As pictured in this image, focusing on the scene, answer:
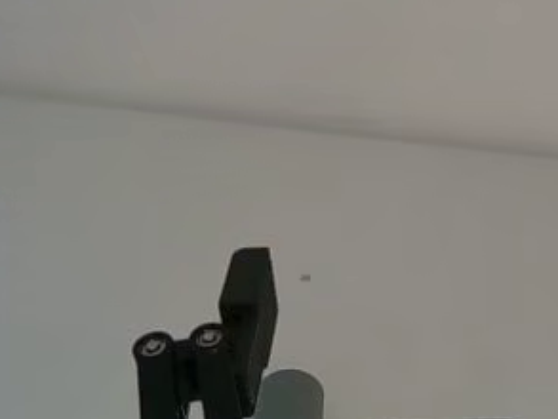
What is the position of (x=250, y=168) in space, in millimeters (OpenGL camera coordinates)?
(-16, 26, -477)

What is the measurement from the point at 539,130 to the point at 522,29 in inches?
2.76

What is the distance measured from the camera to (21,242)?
428mm

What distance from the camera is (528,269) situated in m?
0.37

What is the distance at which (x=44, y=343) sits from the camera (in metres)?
0.36

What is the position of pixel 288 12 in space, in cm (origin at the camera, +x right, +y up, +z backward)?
(0.7, 12.4, -47.0)

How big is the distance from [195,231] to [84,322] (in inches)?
3.18

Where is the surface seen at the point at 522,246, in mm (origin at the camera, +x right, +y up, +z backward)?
(130, -20, -388)

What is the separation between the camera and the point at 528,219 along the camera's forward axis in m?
0.41

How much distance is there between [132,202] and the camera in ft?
1.48

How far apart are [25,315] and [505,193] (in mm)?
263

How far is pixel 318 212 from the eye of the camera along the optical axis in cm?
43.2

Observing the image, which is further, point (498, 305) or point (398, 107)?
point (398, 107)

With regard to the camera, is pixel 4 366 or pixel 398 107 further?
pixel 398 107

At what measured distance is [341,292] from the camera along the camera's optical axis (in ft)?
1.22

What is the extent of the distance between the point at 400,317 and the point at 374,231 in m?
0.07

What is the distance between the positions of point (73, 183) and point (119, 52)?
11.2 cm

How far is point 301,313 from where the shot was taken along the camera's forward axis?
362 mm

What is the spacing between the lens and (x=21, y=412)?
0.33 m

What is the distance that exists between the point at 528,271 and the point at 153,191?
8.77 inches
